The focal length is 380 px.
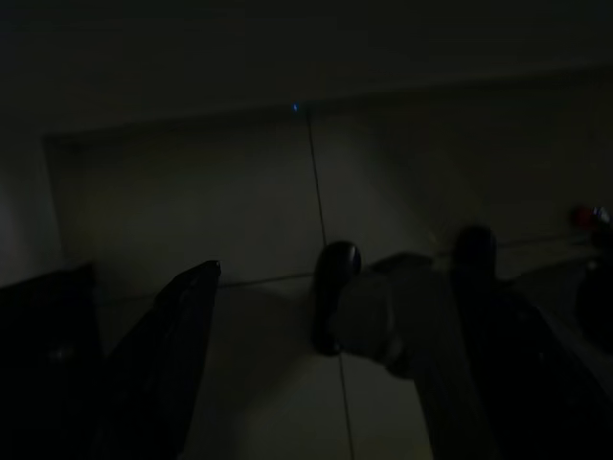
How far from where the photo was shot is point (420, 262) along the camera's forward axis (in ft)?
1.035

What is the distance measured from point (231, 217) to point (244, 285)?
0.114m

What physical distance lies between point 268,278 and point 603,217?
59.8 centimetres

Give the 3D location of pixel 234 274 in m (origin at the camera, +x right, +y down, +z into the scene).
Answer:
(-0.119, 0.072, 0.628)

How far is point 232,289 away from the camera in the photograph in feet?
2.064

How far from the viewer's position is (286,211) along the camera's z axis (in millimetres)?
629

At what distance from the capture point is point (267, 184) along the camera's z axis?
0.623 m

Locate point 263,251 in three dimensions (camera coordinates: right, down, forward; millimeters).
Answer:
(-70, 35, 631)

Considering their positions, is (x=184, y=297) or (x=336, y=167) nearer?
(x=184, y=297)

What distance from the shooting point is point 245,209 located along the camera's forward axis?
0.623 m

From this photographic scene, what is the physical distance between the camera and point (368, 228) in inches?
25.26

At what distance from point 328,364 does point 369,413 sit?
4.68 inches

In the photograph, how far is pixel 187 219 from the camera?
61.7cm

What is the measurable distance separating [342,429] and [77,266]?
515 mm

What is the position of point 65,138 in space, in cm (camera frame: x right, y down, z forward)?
(-35.0, -13.4, 55.0)

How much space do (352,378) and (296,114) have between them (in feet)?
1.485

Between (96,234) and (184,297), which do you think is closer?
(184,297)

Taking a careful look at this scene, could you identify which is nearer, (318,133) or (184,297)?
(184,297)

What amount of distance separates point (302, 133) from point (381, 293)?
372 mm

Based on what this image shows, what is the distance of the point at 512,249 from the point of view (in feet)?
2.178

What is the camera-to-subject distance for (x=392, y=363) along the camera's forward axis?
0.321 metres
